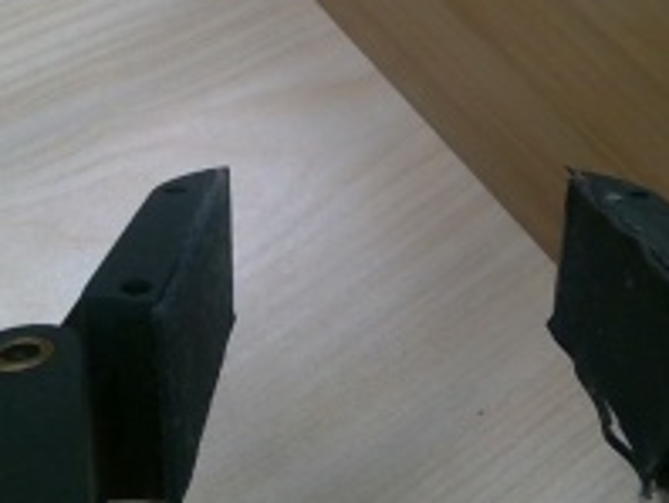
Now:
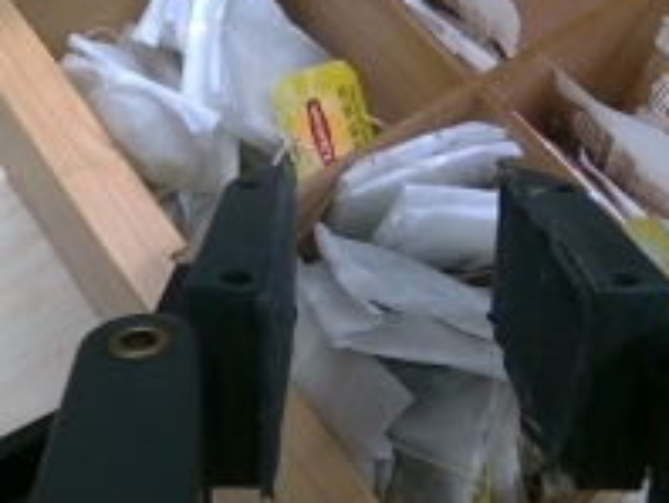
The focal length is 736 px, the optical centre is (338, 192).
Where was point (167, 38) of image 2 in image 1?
out of view
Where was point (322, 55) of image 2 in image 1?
out of view
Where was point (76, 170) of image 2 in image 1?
out of view
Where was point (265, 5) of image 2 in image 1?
out of view
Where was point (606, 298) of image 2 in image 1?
on the gripper
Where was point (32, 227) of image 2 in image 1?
out of view
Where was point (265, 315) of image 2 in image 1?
on the gripper
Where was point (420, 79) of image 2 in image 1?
out of view
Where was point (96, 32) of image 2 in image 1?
out of view
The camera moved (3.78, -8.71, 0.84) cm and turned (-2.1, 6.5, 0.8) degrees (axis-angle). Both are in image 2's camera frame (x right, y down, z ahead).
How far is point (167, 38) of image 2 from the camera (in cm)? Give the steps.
In image 1: out of view, so can't triangulate
Depth ≈ 14.9 cm
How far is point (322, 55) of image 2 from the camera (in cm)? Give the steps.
In image 1: out of view, so can't triangulate
Depth ≈ 17.5 cm
